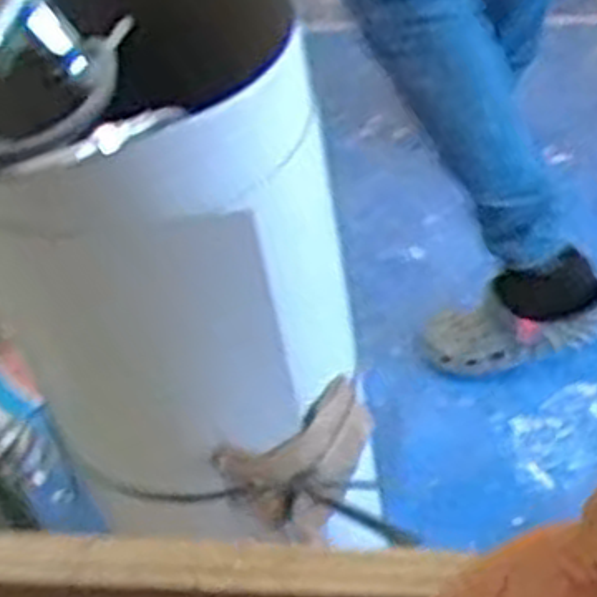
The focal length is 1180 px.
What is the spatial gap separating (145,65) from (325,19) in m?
1.166

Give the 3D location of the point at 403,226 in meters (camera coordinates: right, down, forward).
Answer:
(0.166, -0.113, 1.862)

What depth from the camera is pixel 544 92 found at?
1.962m

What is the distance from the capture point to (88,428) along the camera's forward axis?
43.14 inches

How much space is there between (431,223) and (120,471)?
2.875ft

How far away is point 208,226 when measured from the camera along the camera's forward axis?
0.885 metres

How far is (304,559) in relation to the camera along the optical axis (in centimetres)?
57.5

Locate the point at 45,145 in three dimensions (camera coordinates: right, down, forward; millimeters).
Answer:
(-159, -96, 782)

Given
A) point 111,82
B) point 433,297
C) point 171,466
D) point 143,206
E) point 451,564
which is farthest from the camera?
point 433,297

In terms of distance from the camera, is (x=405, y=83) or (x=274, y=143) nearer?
(x=274, y=143)

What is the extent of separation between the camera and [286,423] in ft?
3.420

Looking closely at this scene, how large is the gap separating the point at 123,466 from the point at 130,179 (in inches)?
14.62

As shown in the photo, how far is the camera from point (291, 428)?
104.8 cm

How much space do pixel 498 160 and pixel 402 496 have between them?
0.449m

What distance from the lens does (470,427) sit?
1526 millimetres

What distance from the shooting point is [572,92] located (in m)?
1.951

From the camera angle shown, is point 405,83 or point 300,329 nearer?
point 300,329

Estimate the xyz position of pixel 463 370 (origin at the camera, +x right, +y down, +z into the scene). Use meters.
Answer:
(0.219, 0.095, 1.552)

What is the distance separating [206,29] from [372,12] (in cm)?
35.0

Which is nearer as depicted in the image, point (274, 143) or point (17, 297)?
point (274, 143)

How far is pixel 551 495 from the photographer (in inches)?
55.80

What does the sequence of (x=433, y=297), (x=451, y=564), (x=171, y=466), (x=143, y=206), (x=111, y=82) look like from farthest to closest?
(x=433, y=297)
(x=171, y=466)
(x=111, y=82)
(x=143, y=206)
(x=451, y=564)

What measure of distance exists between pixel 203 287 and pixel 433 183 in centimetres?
104.3
